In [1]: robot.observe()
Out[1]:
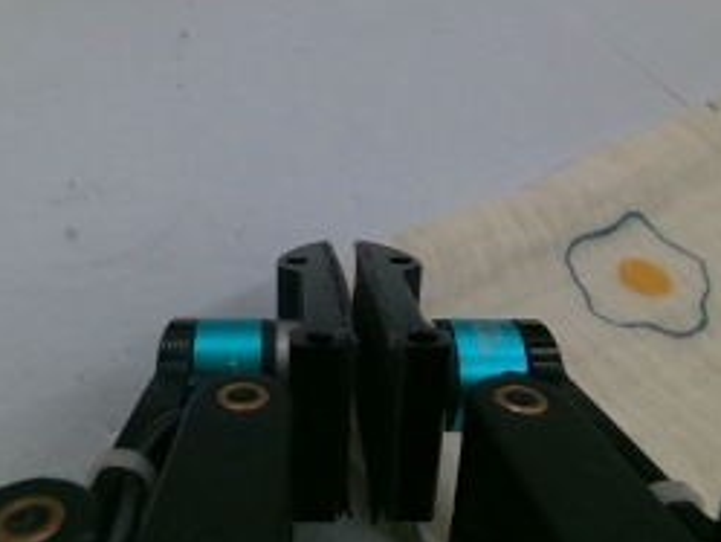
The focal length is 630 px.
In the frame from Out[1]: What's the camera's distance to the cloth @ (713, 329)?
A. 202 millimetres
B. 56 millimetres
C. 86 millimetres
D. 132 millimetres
D
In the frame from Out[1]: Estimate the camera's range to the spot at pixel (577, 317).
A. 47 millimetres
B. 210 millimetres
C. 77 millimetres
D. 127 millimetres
D
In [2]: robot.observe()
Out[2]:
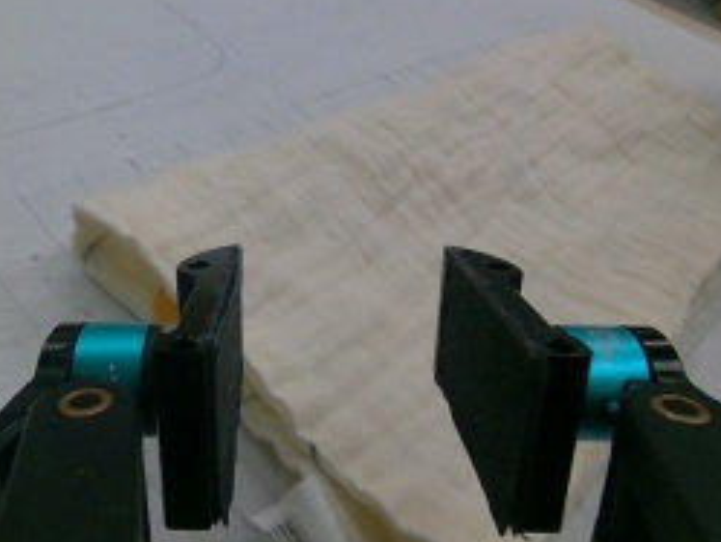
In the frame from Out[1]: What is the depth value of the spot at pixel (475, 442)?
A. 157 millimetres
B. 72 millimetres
B
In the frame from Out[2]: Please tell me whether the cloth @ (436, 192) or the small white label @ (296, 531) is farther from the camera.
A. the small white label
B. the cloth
B
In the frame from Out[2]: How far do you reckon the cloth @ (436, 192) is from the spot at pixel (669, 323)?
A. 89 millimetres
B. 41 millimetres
A
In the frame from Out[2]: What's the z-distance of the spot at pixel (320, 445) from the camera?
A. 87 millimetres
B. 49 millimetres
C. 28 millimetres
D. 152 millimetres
D
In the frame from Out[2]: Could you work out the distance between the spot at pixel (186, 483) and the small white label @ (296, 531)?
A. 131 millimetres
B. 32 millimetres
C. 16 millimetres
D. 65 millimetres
D
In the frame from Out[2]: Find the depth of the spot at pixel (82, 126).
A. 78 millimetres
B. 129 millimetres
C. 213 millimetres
C
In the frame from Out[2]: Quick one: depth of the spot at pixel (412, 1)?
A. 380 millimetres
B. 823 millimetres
A
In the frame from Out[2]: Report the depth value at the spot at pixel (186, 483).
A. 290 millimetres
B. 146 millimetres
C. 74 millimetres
C
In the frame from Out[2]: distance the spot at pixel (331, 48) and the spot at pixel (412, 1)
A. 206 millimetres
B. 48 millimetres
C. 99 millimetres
C
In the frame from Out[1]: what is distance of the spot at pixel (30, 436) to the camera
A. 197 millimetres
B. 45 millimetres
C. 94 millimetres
C
